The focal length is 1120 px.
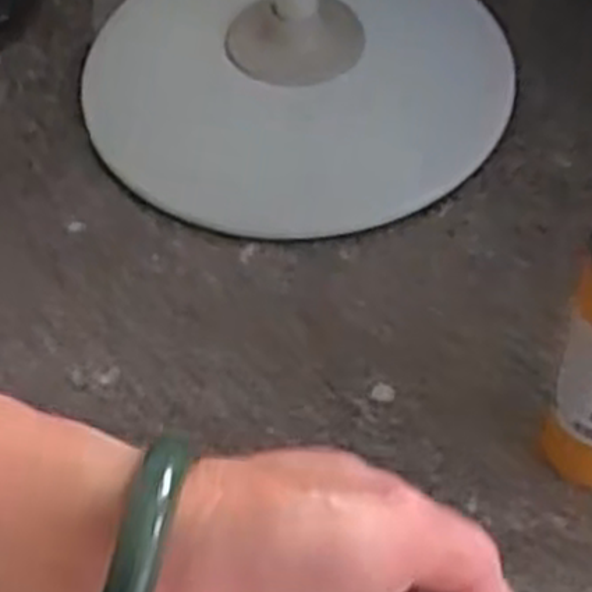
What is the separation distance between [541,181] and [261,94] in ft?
0.86

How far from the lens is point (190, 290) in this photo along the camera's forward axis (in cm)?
92.2

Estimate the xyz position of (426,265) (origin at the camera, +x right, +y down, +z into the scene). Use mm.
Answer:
(108, -25, 917)

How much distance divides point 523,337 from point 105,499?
0.65m

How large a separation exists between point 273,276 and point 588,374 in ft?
1.00

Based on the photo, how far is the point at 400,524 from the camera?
26.2 centimetres

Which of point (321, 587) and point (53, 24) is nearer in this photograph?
point (321, 587)

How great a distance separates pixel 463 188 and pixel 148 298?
28.3 centimetres

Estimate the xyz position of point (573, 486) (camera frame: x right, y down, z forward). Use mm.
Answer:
(195, 134, 788)

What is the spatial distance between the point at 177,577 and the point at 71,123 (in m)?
0.84

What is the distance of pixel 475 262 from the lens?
2.999 ft

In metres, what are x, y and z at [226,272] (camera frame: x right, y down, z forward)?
(-0.057, -0.020, 0.918)

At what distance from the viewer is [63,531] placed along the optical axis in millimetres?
250

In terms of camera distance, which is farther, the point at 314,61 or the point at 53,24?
the point at 53,24

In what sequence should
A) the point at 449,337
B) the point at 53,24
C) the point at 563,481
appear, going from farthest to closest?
the point at 53,24, the point at 449,337, the point at 563,481

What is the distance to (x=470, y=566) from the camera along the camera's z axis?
0.908 ft

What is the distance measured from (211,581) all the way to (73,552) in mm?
32

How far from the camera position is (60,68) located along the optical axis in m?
1.06

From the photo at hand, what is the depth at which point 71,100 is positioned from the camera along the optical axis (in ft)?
3.42

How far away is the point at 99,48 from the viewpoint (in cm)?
110.3

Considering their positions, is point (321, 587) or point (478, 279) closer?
point (321, 587)

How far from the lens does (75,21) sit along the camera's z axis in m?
1.13

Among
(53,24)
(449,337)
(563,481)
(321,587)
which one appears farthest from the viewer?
(53,24)
